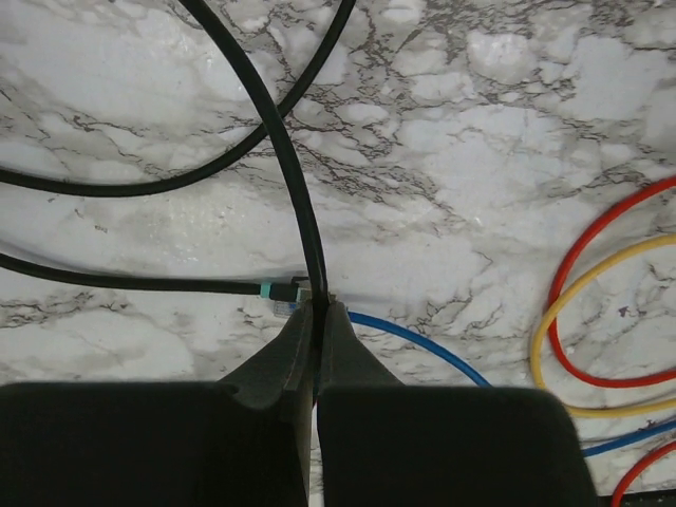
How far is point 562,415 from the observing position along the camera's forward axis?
33 millimetres

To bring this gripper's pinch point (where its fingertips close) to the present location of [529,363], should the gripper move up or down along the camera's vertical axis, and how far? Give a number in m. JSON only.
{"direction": "down", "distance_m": 0.059}

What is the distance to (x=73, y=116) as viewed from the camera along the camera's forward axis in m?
0.193

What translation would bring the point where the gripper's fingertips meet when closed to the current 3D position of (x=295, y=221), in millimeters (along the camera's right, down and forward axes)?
(-19, -40, 82)

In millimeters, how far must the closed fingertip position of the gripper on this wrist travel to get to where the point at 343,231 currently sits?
96

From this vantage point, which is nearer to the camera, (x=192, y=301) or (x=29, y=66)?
(x=29, y=66)

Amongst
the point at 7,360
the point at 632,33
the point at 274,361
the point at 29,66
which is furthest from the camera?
the point at 7,360

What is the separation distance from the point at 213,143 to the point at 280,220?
53 millimetres

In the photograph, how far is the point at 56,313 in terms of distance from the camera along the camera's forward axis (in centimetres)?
23.4

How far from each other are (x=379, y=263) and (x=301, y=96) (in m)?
0.104

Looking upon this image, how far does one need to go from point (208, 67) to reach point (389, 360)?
20.7 centimetres

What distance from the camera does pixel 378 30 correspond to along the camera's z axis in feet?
0.645

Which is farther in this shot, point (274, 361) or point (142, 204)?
point (142, 204)

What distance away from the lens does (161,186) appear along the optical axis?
8.25 inches

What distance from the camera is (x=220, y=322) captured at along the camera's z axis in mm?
252

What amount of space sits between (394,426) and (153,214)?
0.217 meters

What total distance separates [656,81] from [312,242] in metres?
0.223

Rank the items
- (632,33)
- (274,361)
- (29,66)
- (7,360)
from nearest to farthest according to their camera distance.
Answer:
(274,361), (29,66), (632,33), (7,360)

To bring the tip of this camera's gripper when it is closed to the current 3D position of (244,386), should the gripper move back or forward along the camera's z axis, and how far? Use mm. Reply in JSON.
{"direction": "back", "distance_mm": 74}

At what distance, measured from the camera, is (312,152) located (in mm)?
217

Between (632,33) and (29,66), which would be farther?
(632,33)

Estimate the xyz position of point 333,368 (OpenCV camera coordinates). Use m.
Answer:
(-0.002, 0.023, 0.086)

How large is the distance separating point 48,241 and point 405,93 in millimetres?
202

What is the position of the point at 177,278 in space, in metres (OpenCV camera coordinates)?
(-0.093, 0.011, 0.235)

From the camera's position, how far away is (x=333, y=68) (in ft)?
0.658

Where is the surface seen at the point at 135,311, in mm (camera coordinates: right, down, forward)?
(-120, 31, 240)

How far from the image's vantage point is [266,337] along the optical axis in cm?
26.1
